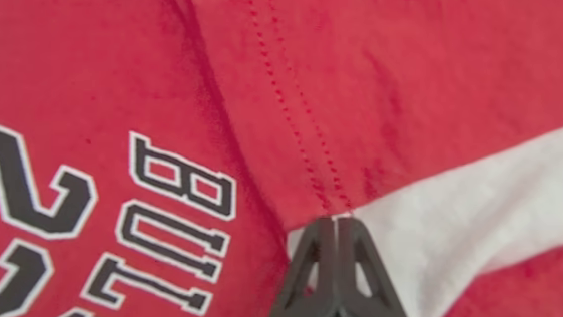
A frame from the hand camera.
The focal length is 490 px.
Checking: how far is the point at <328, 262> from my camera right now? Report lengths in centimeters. Its depth is about 8.9 cm.
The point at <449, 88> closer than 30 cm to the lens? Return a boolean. True
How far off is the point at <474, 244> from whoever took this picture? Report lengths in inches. Roughly 4.0 in from the viewpoint.
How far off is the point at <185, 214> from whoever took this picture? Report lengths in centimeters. The point at <185, 214> sits about 11.3 cm away.
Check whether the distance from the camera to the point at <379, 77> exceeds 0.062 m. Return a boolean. True
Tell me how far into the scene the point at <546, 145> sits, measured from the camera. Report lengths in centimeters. Depth: 10.9 cm.
